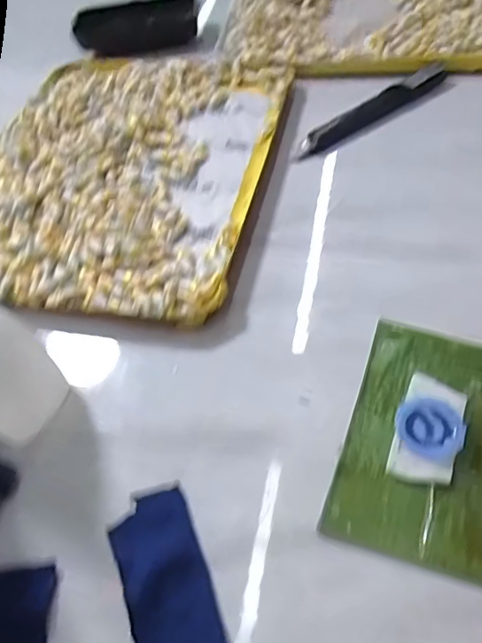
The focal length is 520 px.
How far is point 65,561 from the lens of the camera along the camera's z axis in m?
0.21

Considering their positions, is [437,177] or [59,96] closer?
[437,177]

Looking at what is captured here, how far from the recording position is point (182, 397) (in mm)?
252

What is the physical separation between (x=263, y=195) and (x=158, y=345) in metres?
0.12

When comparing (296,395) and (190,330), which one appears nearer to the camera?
(296,395)

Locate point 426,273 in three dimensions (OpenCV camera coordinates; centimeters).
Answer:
(10.1, -2.6, 28.3)

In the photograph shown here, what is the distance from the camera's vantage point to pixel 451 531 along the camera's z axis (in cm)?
20.1

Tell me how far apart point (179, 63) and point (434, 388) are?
0.32 metres

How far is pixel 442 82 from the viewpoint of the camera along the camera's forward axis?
37.3 centimetres

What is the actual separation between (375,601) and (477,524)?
49 mm

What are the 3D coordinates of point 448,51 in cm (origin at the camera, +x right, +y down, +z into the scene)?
(15.0, -19.5, 37.6)

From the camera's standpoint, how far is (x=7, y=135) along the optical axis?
0.38 m

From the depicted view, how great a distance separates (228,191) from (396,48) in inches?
7.68

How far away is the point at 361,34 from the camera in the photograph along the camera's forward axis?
0.43 meters

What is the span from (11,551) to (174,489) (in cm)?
7.1

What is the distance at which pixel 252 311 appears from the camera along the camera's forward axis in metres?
0.28

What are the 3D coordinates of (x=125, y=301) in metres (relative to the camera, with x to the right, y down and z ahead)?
(-0.061, -0.011, 0.279)

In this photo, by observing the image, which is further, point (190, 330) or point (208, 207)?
point (208, 207)

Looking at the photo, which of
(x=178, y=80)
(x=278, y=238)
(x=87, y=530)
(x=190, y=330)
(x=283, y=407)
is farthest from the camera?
(x=178, y=80)

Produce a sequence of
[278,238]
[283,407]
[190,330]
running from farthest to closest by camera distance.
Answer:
[278,238] → [190,330] → [283,407]

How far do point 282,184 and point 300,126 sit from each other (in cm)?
5.7

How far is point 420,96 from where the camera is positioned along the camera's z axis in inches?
14.40

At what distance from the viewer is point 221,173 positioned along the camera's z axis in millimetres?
343
